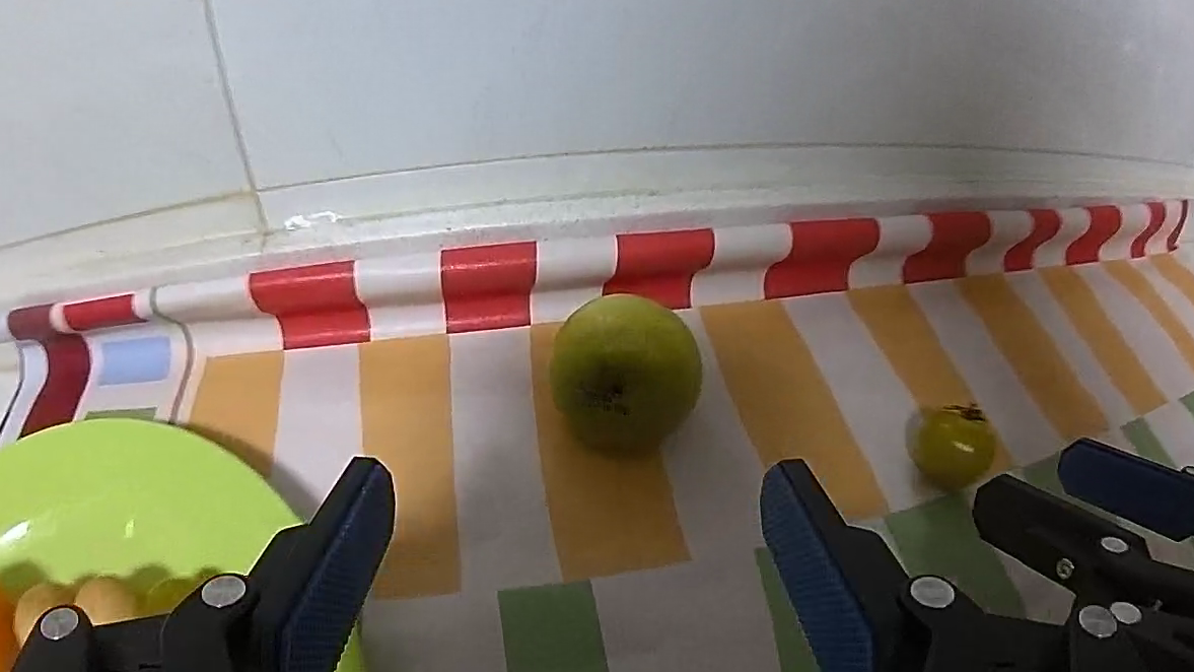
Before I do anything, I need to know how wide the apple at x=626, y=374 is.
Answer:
47 millimetres
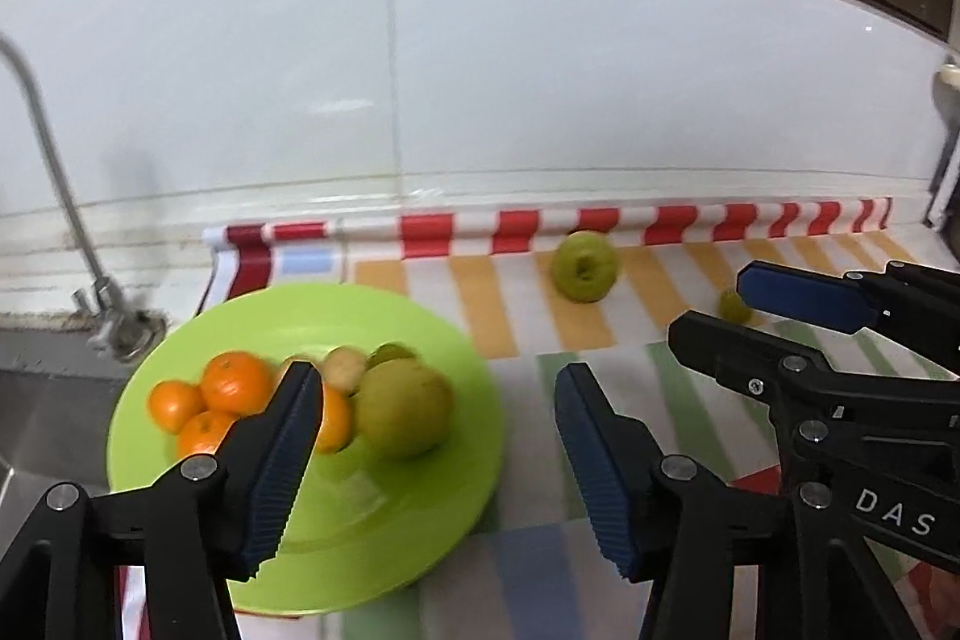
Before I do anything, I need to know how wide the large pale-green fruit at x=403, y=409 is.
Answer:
46 millimetres
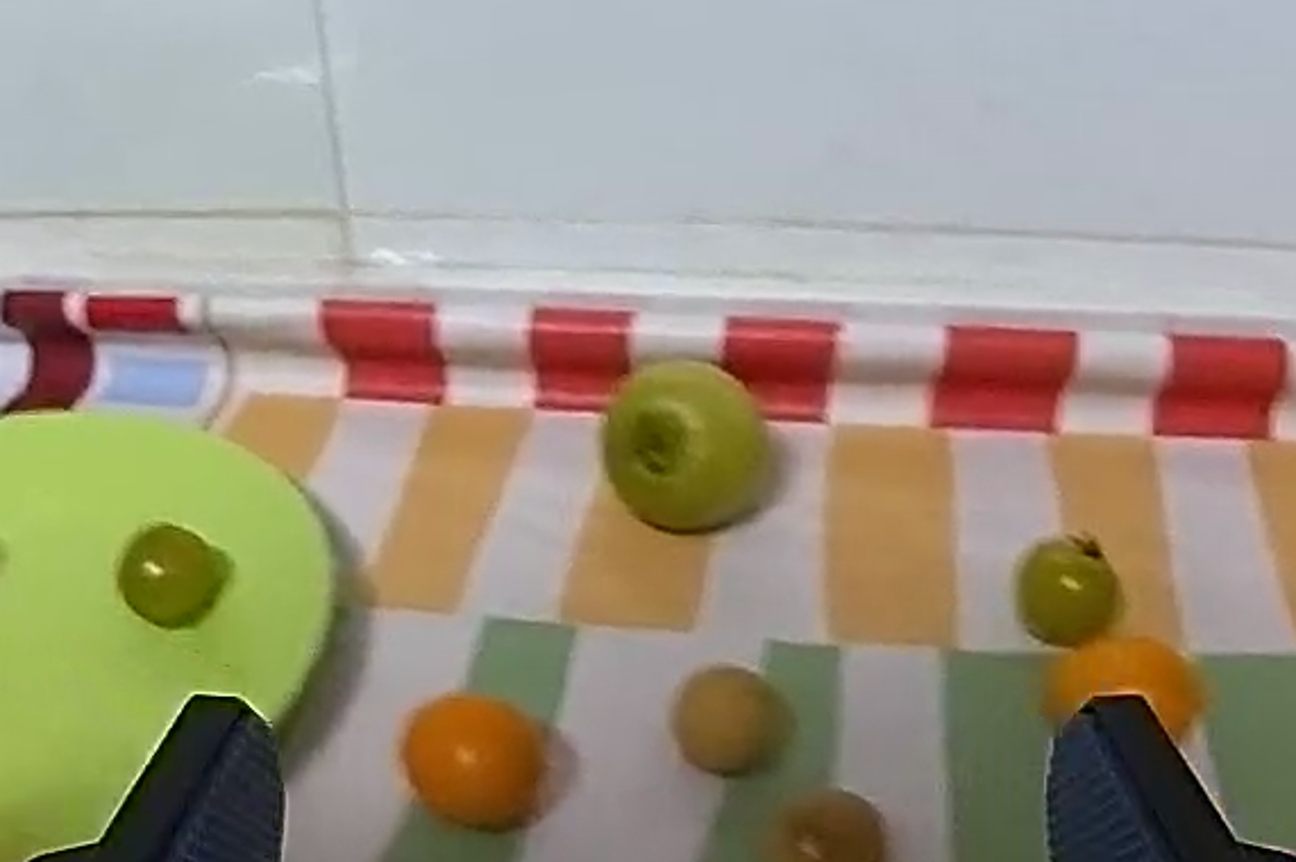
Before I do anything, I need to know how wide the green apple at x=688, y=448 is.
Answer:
51 millimetres
